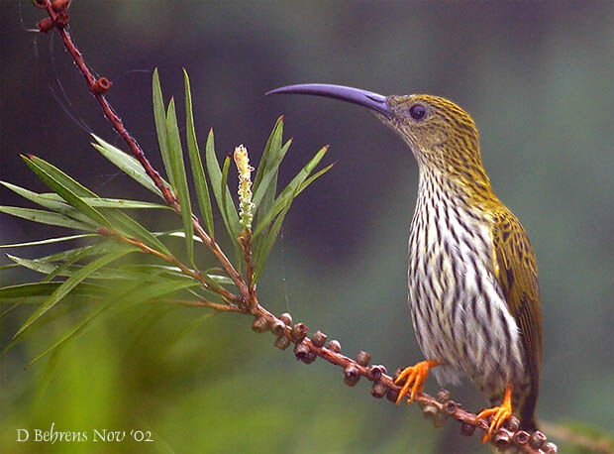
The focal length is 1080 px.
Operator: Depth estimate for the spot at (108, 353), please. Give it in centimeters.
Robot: 26.7 cm
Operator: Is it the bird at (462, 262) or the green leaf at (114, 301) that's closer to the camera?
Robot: The green leaf
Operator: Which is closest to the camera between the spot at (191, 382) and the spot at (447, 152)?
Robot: The spot at (191, 382)
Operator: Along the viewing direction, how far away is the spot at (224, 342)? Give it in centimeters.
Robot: 28.1 cm
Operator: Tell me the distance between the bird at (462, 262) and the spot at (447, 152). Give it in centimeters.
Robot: 5.0 cm
